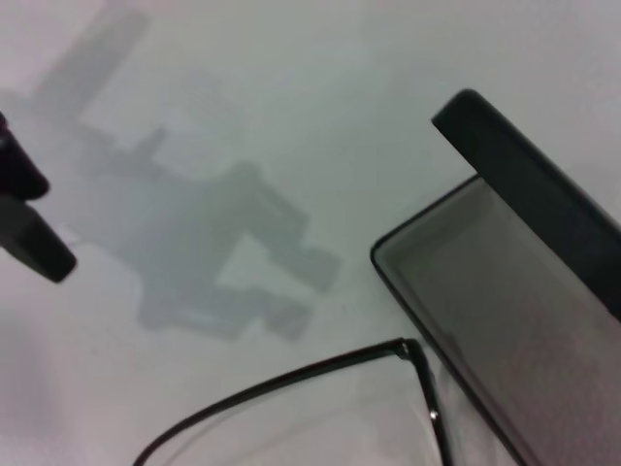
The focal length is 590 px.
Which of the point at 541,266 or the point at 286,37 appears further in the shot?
the point at 286,37

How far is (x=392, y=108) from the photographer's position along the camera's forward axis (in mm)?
288

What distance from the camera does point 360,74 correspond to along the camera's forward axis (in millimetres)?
302

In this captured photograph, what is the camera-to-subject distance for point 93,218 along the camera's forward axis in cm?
30.1

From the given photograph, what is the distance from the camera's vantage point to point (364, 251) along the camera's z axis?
0.257 m

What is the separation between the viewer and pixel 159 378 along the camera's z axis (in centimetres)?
25.7

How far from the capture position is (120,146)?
12.62 inches

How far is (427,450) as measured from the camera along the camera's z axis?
22.0 centimetres

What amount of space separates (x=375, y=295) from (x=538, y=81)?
127 mm

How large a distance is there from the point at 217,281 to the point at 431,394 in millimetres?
106

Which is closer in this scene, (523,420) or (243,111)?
(523,420)

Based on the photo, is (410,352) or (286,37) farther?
(286,37)

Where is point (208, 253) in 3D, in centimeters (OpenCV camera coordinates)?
(-5.1, 0.9, 27.6)

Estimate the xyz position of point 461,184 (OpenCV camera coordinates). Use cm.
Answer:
(6.3, -2.2, 25.8)

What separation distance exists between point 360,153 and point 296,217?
44 mm

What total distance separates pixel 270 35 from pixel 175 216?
0.115 m

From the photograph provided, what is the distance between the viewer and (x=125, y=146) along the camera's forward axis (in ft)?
1.049

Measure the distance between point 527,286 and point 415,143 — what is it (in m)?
0.084

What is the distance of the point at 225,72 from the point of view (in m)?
0.325

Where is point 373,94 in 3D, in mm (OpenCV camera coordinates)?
(28, -70, 295)

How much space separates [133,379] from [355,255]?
11.2 cm
